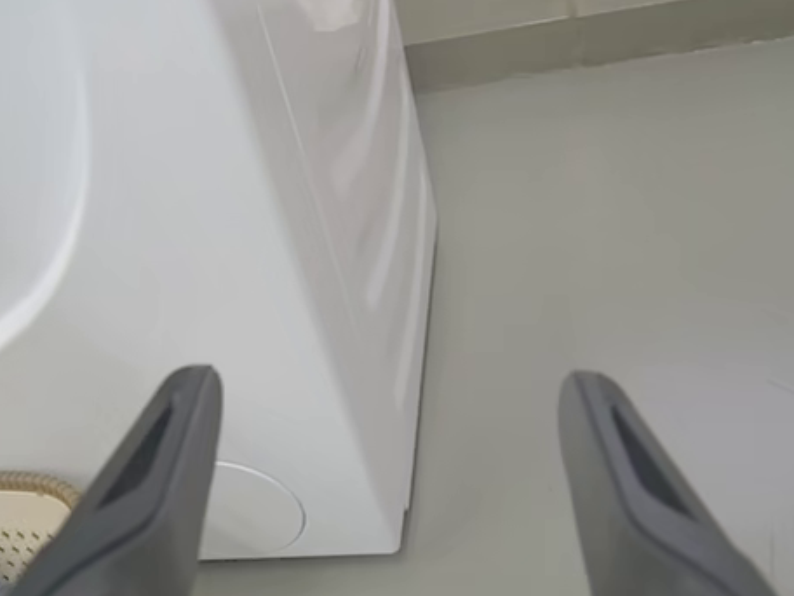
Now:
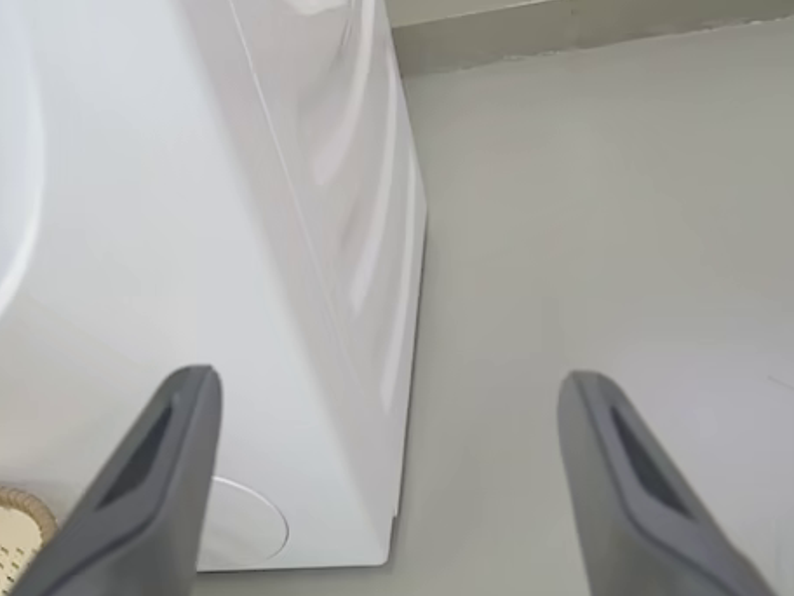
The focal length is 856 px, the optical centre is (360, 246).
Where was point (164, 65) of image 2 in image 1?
[203, 77]
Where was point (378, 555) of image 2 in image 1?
[390, 545]
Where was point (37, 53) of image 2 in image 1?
[86, 65]
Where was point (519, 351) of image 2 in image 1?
[526, 354]
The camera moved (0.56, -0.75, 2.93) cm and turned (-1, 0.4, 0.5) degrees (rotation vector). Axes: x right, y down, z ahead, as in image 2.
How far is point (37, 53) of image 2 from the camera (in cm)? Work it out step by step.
Match in image 1: (86, 65)
Lens distortion: small
With the camera's turn undone = (86, 65) rotated by (1, -0.4, -0.5) degrees = (77, 51)
Disparity in x = 77 - 37 = 40 px
Pixels from centre = 77 - 360 = -283 px
Depth = (focal length * move right - pixels from centre * move ahead) / disparity = (856 * 0.56 - (-283) * 2.93) / 40 = (479.36 - (-829.19)) / 40 = 1308.55 / 40 = 32.7 cm
